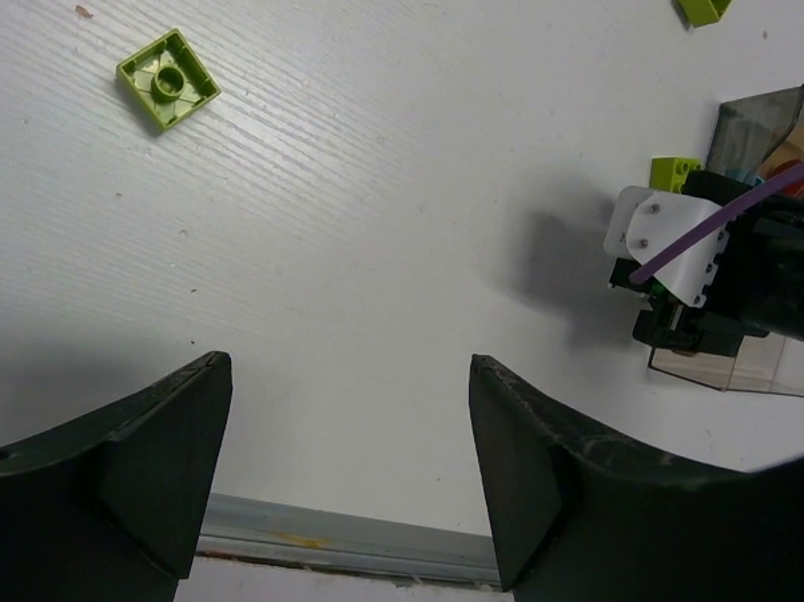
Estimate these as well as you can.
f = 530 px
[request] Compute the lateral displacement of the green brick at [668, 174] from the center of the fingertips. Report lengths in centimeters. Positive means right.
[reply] 23.7
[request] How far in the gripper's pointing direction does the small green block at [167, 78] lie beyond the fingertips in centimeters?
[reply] 15.0
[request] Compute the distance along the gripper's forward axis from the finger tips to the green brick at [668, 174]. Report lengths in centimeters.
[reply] 25.5
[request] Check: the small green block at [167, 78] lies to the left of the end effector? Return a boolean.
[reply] true
